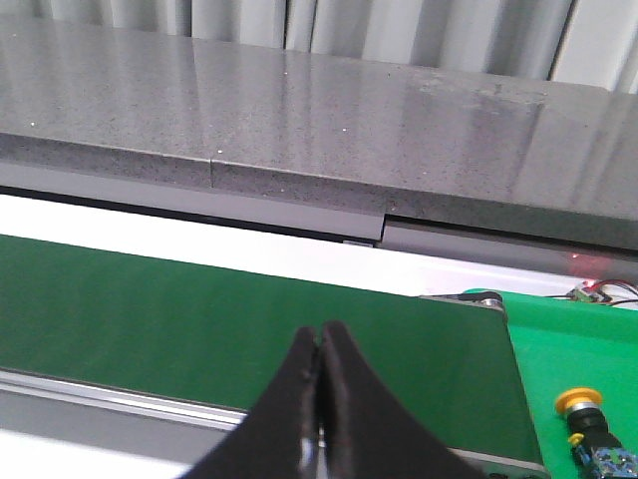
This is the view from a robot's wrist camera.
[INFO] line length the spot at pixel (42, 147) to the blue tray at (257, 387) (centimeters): Not in view
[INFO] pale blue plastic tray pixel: Pale blue plastic tray not visible
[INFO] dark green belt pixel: (200, 300)
